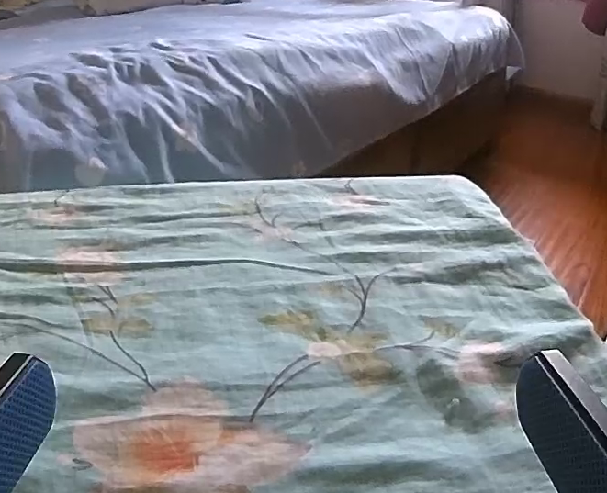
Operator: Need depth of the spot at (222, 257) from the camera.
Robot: Looks like 16.2 inches.
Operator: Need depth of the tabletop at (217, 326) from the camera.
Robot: Looks like 13.5 inches.
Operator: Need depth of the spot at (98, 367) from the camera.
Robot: Looks like 12.0 inches.
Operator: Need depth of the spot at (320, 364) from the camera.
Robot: Looks like 12.4 inches.
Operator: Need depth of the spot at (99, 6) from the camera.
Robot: Looks like 68.3 inches.
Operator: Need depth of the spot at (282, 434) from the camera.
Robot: Looks like 10.6 inches.
